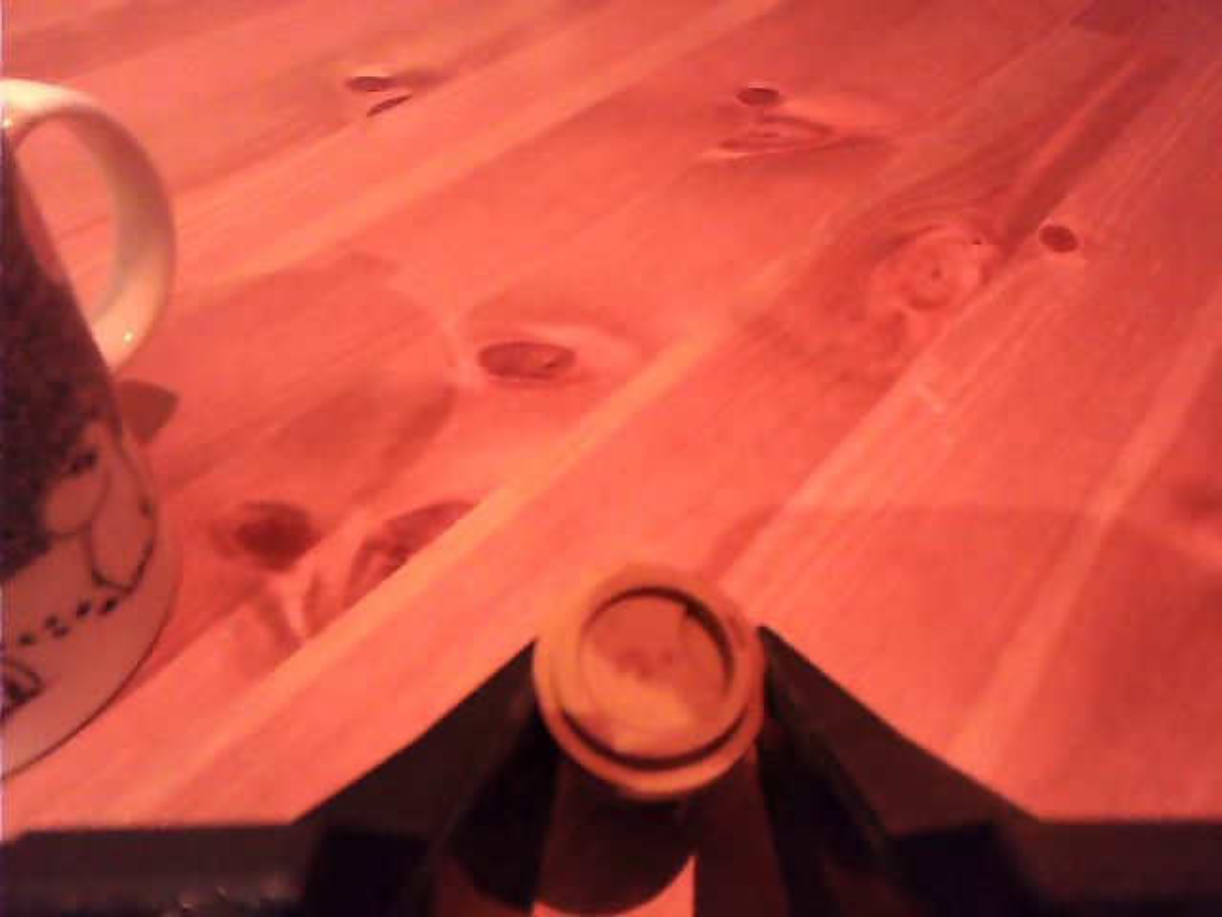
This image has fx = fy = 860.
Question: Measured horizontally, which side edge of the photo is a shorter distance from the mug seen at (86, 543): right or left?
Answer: left

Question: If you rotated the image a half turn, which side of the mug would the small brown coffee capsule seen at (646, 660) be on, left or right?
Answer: left

